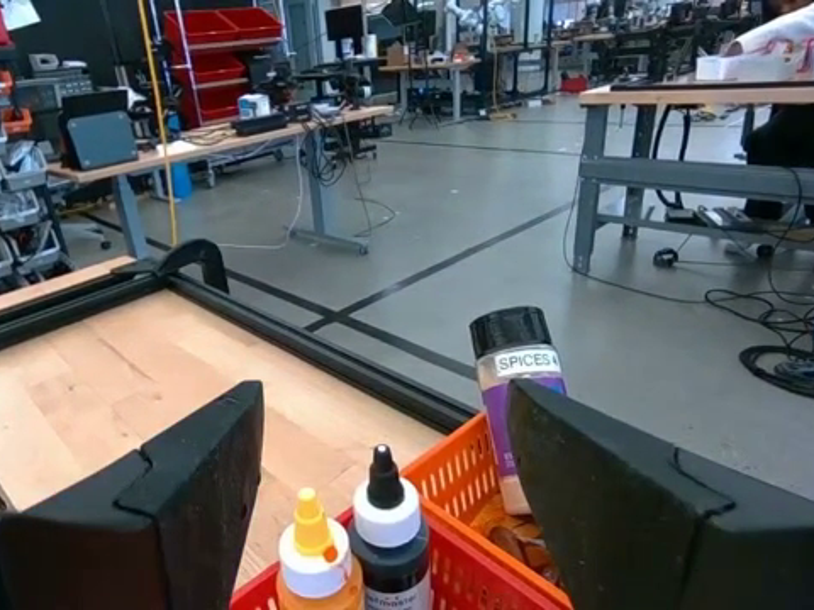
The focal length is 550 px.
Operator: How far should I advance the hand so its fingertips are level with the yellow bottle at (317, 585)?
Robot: 0.056 m
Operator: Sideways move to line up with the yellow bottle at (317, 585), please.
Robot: left: 0.015 m
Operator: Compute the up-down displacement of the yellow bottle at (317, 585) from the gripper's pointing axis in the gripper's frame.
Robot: down: 0.111 m
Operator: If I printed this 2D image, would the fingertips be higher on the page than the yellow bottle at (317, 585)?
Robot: yes
